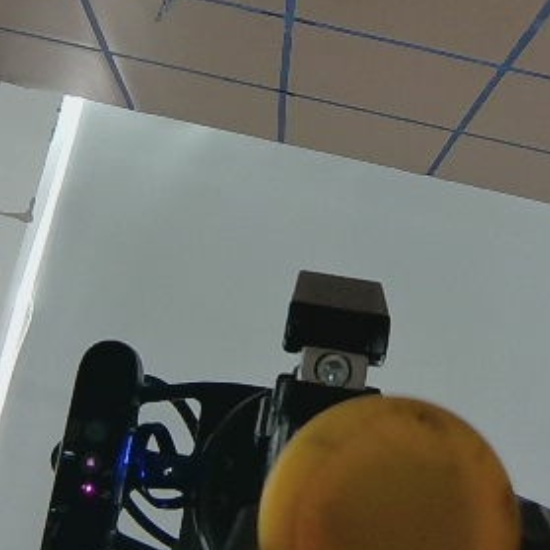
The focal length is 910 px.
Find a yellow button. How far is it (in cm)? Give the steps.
Pixel: (387, 509)
Edge pixels: (259, 534), (519, 534)
Apparent size = 519 - 259 = 260 px
Actual size ≈ 3.9 cm
Depth = focal length * actual size / apparent size = 910 * 3.9 / 260 = 13.7 cm
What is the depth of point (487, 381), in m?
2.132
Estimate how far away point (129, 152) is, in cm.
223.1
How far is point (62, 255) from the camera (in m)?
2.217
